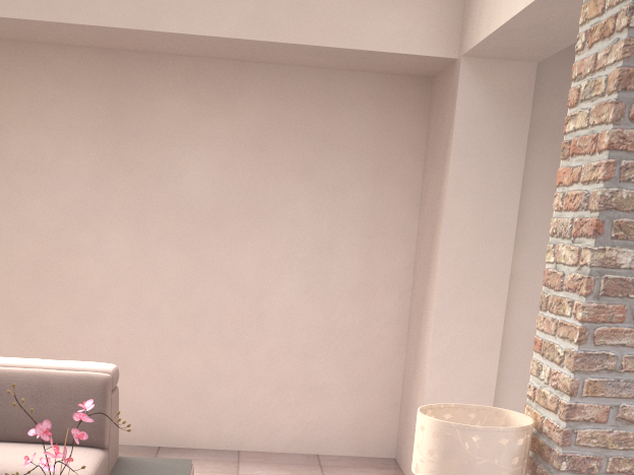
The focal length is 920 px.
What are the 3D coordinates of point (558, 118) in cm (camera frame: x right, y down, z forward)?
(124, -58, 516)

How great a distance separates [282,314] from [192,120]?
119 cm

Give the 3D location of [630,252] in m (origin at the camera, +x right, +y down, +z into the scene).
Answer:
(0.92, 0.04, 2.81)

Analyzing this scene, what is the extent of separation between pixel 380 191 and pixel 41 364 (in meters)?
2.37

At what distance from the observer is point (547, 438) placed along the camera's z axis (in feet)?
9.76

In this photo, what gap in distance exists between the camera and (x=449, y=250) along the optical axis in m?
5.05

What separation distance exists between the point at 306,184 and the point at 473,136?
44.4 inches

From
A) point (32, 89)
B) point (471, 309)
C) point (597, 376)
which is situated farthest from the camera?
point (32, 89)

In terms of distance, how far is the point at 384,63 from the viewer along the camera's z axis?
5.43 meters

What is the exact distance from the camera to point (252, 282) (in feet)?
18.8

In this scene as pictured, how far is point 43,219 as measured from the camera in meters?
5.65

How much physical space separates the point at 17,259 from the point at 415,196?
237 centimetres

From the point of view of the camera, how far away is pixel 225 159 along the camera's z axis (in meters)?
5.72

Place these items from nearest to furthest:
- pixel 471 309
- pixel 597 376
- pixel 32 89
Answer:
pixel 597 376
pixel 471 309
pixel 32 89

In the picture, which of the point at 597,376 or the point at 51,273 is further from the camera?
the point at 51,273

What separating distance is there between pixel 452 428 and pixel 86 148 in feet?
11.3

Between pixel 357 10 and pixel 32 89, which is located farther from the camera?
pixel 32 89

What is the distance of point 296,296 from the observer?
576 cm

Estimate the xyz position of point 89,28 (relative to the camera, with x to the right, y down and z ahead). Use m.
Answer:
(-1.12, -0.97, 5.09)

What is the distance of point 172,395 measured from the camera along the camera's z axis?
5.71 metres

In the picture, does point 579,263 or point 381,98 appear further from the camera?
point 381,98

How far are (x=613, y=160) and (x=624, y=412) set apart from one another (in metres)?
0.73

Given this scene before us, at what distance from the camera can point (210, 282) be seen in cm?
572
